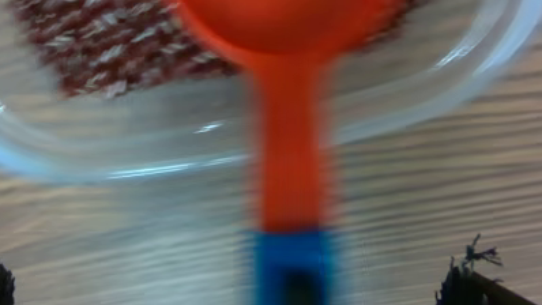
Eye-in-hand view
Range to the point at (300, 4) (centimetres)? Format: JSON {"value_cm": 13.0}
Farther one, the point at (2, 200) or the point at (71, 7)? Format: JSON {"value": "point at (2, 200)"}
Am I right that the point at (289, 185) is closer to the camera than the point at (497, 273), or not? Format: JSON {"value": true}
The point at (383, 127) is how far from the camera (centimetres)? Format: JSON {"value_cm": 19.2}
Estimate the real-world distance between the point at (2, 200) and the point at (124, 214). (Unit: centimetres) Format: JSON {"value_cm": 5.8}
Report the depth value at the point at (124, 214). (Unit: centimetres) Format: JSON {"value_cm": 20.1}
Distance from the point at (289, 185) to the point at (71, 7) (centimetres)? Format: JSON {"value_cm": 9.3}
